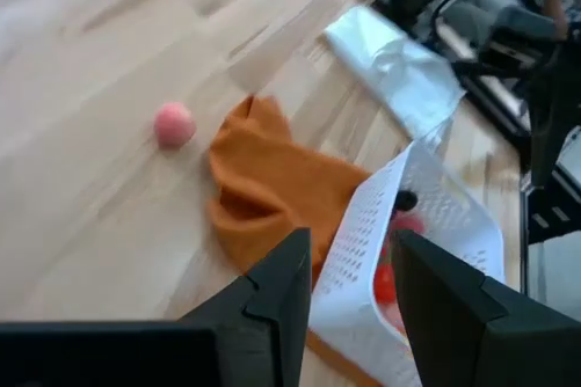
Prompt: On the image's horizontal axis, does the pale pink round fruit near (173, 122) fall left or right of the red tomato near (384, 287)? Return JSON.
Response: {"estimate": "left"}

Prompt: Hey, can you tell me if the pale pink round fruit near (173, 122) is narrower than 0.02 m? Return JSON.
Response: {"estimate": false}

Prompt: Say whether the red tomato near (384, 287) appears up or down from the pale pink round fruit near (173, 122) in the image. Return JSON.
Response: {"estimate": "down"}

